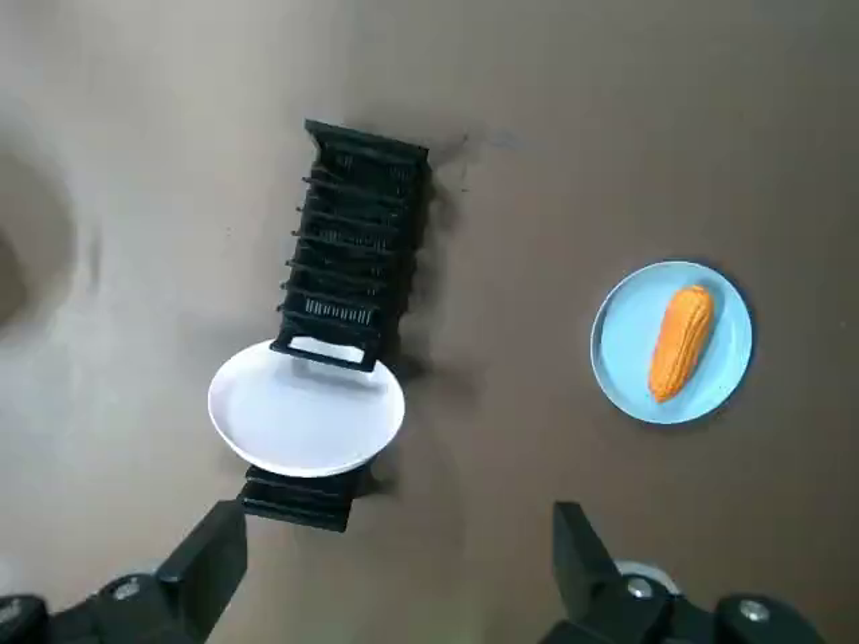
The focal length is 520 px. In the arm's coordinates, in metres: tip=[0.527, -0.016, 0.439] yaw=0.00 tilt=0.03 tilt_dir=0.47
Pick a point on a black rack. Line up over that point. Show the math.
Black rack: at (359, 234)
Going straight down, the gripper lands at: (415, 332)
Error right in the picture ≈ -0.058 m
Error up in the picture ≈ 0.108 m
Picture right, in the arm's axes = (cos(yaw), sin(yaw)) = (cos(0.00), sin(0.00)) = (1.000, 0.000)
Picture up, in the arm's axes = (-sin(yaw), cos(yaw)) = (0.000, 1.000)
Move = error right × picture right + error up × picture up = -0.058 × (1.000, 0.000) + 0.108 × (0.000, 1.000) = (-0.058, 0.108) m
New position = tip + move = (0.527, -0.016) + (-0.058, 0.108) = (0.469, 0.092) m
Length of the move = √((-0.058)² + 0.108²) = 0.123 m
Lined up before moving (within 0.02 m)? 0.123 ≥ 0.02, so no
